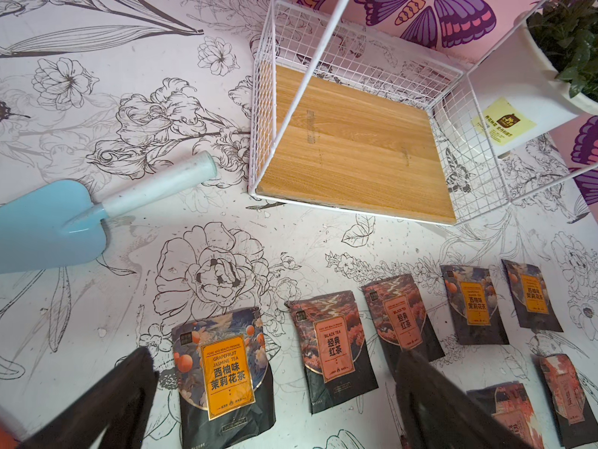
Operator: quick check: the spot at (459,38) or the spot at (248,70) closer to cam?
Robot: the spot at (248,70)
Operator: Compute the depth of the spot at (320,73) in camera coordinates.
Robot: 38.6 cm
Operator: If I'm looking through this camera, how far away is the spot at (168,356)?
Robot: 19.7 cm
